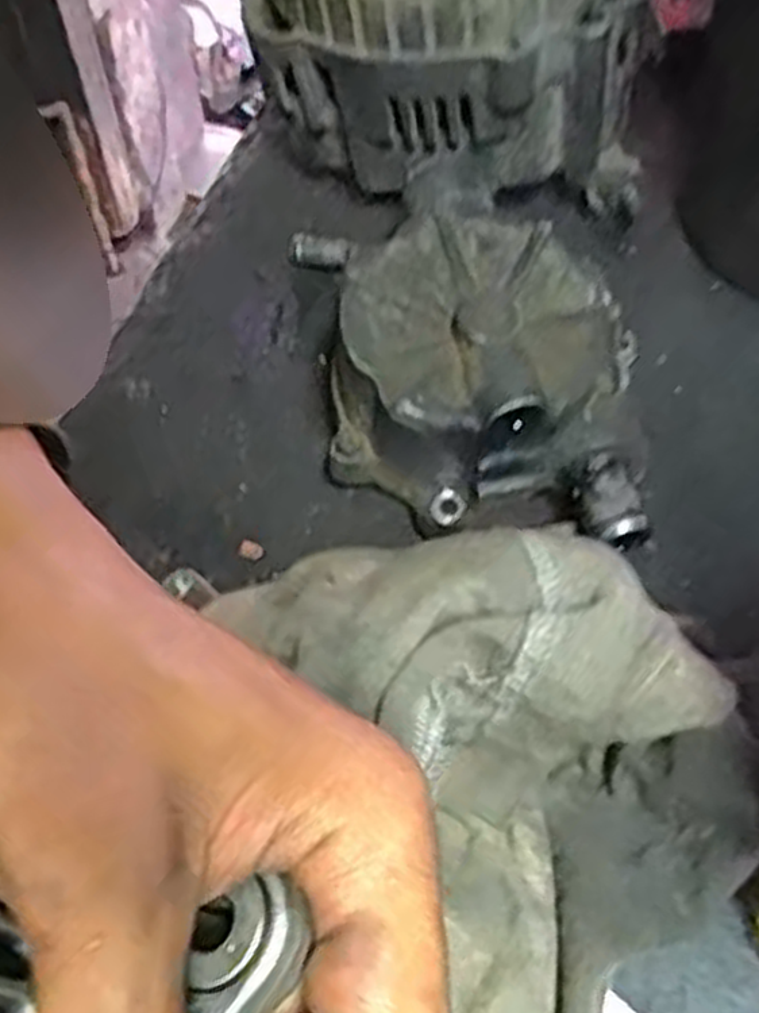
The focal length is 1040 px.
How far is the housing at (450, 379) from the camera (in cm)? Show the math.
Opposite edges: (294, 241), (645, 535)
Actual size ~ 13.7 cm
Size in the image = sqrt((645 - 294)**2 + (535 - 241)**2) = 458 px
Depth = focal length * actual size / size in the image = 1040 * 13.7 / 458 = 31.1 cm
